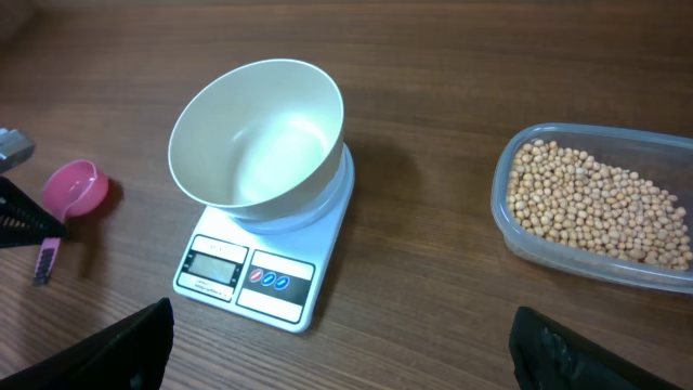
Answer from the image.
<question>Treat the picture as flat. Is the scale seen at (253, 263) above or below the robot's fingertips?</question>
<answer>above</answer>
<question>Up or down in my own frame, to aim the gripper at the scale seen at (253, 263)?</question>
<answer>down</answer>
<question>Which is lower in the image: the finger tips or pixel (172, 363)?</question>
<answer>pixel (172, 363)</answer>
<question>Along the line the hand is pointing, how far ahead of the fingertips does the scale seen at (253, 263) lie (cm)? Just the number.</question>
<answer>20.9</answer>
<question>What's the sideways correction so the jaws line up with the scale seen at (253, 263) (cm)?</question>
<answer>left by 8.8</answer>
